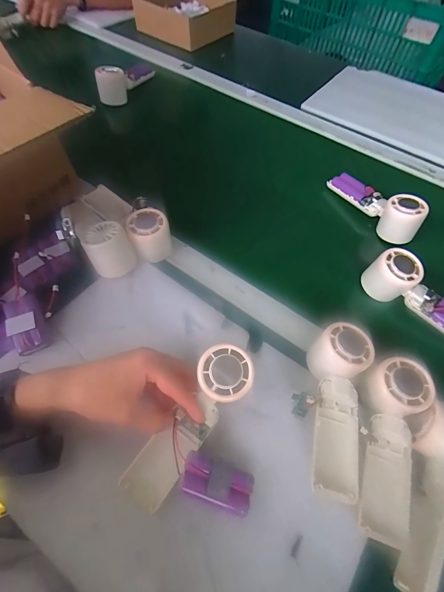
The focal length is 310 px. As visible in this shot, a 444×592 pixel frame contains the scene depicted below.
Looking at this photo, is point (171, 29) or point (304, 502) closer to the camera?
point (304, 502)

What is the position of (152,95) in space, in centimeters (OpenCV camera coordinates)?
(-16.5, -47.7, 72.8)

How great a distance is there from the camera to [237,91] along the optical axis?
69.1 centimetres

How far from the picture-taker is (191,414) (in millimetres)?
295

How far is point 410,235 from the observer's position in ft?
1.525

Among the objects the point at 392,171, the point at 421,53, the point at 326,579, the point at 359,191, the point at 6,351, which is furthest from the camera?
the point at 421,53

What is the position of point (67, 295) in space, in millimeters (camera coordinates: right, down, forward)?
(-196, 0, 389)

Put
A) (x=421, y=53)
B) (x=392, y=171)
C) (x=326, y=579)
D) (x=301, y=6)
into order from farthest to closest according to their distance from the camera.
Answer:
(x=301, y=6) > (x=421, y=53) > (x=392, y=171) > (x=326, y=579)

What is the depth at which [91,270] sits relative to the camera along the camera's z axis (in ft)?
1.354

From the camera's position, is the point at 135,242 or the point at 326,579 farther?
the point at 135,242

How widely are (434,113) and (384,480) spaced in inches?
27.39

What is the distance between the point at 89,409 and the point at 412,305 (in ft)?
1.306

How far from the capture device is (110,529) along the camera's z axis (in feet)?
0.888

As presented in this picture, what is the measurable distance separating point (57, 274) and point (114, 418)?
0.733 feet

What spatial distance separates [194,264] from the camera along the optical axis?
44.1 cm

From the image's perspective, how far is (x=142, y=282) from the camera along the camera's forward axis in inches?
15.92

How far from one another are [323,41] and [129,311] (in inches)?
52.01

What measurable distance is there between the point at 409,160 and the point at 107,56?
2.850 feet

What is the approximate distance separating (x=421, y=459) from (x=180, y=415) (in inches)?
9.85

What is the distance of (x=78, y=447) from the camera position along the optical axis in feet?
0.958

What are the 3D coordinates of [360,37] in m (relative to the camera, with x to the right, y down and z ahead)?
(0.484, -0.904, 1.070)

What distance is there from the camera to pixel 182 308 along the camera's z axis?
1.276 feet

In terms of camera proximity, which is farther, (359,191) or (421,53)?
(421,53)
